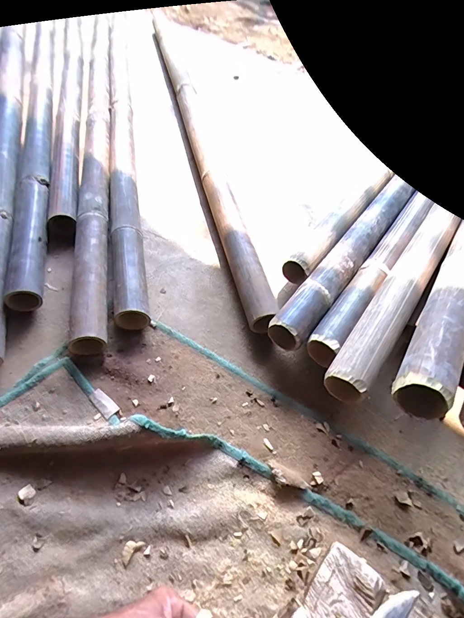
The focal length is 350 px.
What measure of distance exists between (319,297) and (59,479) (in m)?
0.484

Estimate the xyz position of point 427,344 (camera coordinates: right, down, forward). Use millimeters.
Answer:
(266, 48, 470)

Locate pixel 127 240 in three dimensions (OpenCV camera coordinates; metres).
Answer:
(-0.204, -0.134, 0.673)

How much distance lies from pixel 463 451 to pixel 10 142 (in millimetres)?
1151

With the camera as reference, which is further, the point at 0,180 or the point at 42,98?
the point at 42,98

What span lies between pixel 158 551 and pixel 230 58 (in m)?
1.682

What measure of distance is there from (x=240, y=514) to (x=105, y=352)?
1.085 feet

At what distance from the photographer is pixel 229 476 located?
50.3cm

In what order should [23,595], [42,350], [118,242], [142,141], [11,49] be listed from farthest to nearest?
1. [11,49]
2. [142,141]
3. [118,242]
4. [42,350]
5. [23,595]

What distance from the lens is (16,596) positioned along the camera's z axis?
16.12 inches

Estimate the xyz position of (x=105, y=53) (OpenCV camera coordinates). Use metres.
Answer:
(-0.432, -0.872, 1.179)

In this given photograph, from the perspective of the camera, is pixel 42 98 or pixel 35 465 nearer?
pixel 35 465

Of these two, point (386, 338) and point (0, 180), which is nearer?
point (386, 338)

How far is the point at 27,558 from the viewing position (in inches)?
16.94

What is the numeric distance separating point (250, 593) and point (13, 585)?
0.286 m

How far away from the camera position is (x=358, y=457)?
0.533 m

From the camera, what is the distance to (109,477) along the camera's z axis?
1.588 feet

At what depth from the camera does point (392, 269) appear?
0.640 metres

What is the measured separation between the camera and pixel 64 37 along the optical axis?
1.241 m

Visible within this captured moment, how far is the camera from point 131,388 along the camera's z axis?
569 millimetres

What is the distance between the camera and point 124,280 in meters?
0.624

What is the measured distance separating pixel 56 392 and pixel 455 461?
0.639 meters

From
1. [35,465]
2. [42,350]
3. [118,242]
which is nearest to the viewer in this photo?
[35,465]
